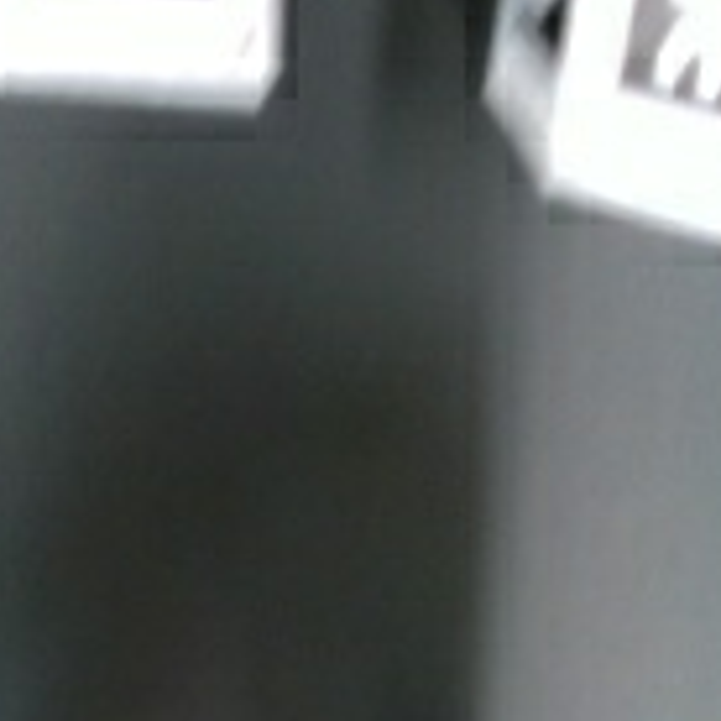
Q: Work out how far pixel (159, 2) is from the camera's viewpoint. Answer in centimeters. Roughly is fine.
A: 9 cm
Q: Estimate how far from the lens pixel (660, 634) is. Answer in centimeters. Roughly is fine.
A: 15 cm
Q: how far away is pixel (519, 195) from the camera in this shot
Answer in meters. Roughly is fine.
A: 0.13 m
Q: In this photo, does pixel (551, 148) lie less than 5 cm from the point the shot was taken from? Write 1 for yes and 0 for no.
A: 0
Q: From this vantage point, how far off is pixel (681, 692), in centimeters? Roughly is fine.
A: 15 cm
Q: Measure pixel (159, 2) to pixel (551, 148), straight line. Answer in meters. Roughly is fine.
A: 0.04 m
